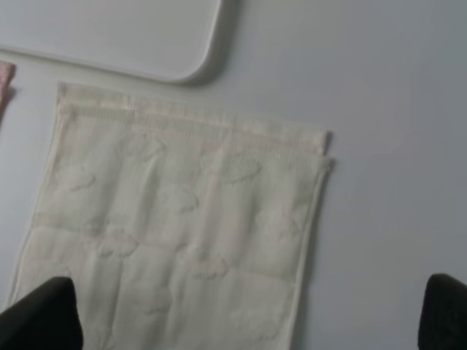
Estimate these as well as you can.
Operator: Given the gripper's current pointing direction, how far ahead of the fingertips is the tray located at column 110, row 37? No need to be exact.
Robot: 35 cm
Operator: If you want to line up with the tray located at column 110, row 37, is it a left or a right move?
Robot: Left
